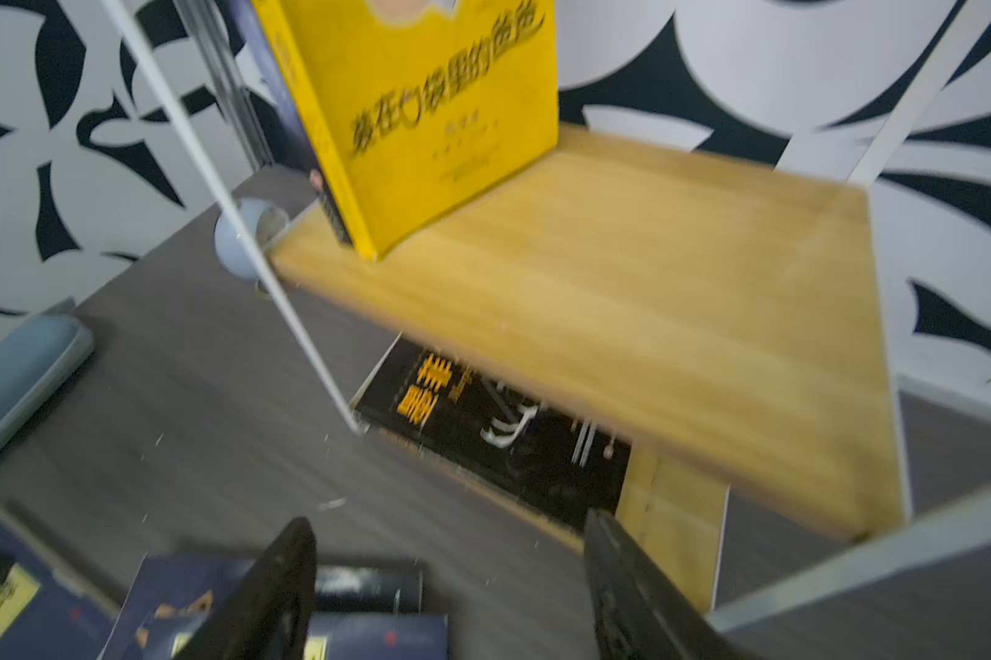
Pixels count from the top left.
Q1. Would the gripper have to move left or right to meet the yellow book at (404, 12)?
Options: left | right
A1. left

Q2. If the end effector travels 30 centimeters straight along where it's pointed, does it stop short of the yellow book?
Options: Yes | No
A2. No

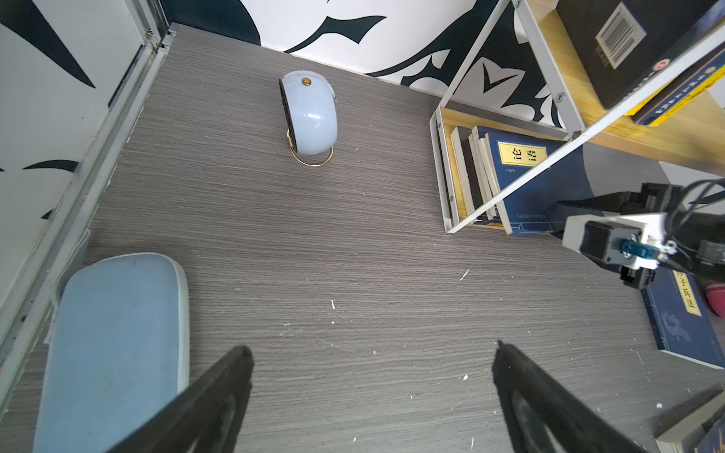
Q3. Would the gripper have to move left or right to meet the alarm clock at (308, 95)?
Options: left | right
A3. left

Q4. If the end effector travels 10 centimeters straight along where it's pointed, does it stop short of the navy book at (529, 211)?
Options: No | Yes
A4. Yes

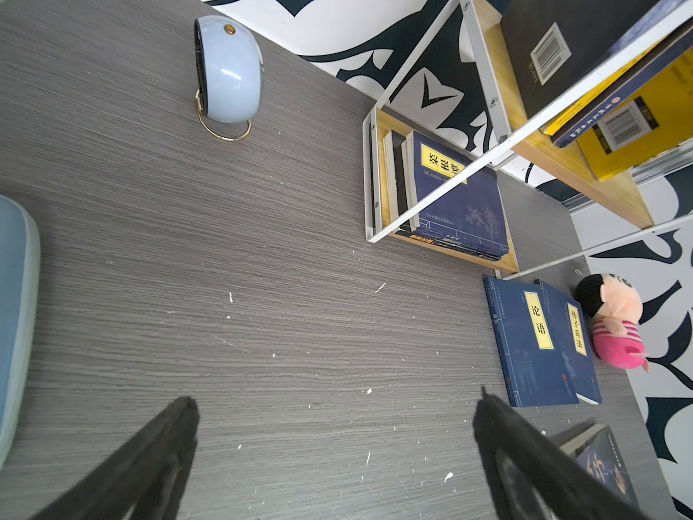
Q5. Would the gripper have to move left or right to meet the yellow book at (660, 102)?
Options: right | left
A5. right

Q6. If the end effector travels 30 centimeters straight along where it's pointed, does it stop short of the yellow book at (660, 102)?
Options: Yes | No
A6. No

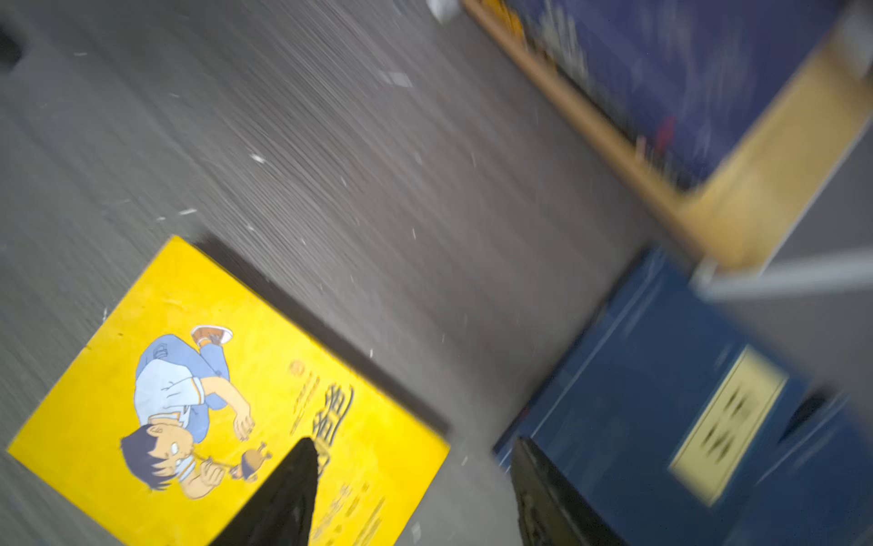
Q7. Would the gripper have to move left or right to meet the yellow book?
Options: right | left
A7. left

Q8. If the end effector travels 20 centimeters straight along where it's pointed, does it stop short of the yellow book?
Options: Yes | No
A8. No

